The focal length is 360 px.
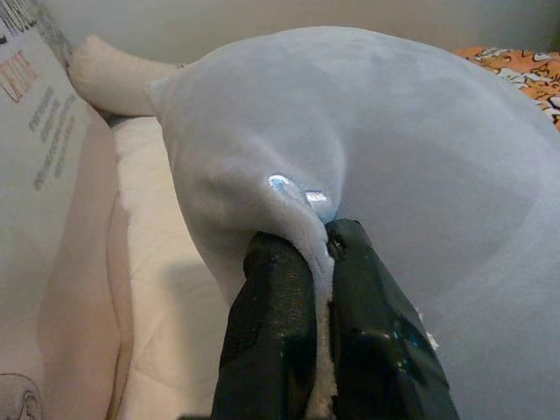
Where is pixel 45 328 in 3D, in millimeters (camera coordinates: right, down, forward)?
(-178, 87, 271)

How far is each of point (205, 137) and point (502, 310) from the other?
10.1 cm

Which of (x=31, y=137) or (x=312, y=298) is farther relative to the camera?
(x=31, y=137)

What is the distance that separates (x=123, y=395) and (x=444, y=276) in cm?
31.1

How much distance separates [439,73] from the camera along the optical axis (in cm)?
14.8

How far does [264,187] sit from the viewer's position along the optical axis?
3.17 inches

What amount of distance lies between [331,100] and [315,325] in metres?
0.088

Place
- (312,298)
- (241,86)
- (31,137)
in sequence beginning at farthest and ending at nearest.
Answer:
(31,137) > (241,86) > (312,298)

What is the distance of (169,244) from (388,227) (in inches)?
17.09

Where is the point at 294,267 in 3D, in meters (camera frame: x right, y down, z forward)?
(0.003, 0.010, 0.068)

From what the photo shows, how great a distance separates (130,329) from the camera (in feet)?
1.212

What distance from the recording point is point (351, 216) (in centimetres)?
10.5

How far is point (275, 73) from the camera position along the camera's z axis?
0.138 metres

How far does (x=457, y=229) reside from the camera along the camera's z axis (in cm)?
10.3

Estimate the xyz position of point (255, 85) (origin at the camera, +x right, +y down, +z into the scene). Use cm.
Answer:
(-0.9, -4.8, 13.3)

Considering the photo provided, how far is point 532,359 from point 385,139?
72 millimetres

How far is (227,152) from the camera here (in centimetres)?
10.3

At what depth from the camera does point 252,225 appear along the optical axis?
0.276ft

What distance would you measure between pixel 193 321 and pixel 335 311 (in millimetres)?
340

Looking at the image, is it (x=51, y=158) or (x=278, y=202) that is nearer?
(x=278, y=202)

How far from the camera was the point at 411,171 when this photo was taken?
112 mm

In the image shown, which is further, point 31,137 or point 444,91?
point 31,137

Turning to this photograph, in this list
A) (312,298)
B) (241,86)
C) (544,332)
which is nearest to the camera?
(312,298)
